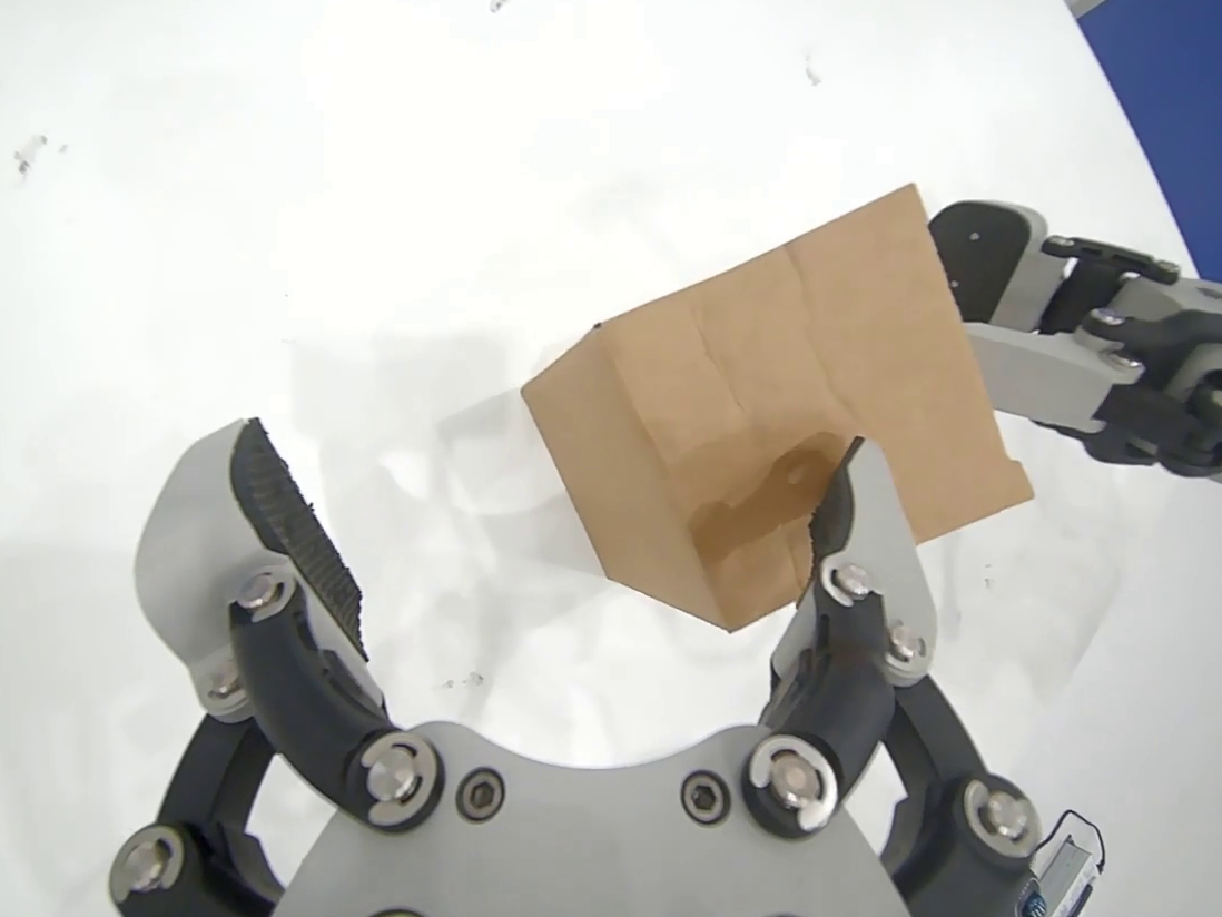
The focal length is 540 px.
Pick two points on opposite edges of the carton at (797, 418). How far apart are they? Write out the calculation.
Real span: about 12.5 cm
Opposite edges: (579, 517), (968, 342)
Span in the image = sqrt((968 - 579)^2 + (517 - 342)^2) = 427 px
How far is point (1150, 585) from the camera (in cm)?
33.3
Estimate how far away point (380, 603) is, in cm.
17.4
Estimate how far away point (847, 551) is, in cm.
9.0
